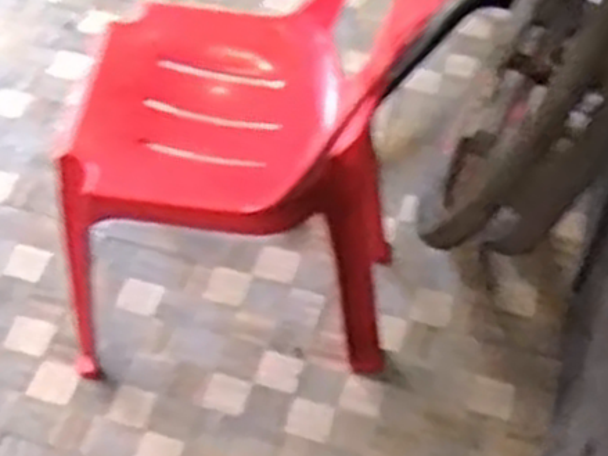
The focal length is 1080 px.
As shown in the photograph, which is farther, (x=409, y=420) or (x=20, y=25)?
(x=20, y=25)

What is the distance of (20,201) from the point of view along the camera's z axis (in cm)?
193.7

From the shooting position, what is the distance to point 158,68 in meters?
1.504

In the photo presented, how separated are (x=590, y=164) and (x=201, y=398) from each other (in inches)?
27.12

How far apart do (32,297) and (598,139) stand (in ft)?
3.053

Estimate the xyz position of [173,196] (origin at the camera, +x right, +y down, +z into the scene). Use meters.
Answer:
(-0.175, -0.043, 1.443)

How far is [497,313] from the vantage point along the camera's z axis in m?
1.836

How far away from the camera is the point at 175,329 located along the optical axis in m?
1.771

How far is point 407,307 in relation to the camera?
1.803m

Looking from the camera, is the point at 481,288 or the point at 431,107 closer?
the point at 481,288

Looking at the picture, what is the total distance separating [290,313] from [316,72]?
0.443 meters

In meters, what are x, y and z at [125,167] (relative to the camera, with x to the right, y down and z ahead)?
(-0.241, -0.082, 1.449)

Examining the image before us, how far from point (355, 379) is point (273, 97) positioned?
48.0cm

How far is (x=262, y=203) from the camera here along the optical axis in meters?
1.372

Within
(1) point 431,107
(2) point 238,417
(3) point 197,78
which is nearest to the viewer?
(3) point 197,78

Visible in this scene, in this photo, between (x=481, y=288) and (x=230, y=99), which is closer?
(x=230, y=99)

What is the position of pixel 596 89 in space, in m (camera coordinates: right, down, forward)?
(0.404, -0.192, 1.498)

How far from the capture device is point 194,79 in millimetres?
1522

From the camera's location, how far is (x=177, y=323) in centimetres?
177.8

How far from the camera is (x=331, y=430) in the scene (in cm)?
167.4

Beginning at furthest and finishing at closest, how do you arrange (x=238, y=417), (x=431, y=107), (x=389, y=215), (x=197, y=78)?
(x=431, y=107) → (x=389, y=215) → (x=238, y=417) → (x=197, y=78)

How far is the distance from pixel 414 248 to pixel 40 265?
25.91 inches

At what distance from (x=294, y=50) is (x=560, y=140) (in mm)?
402
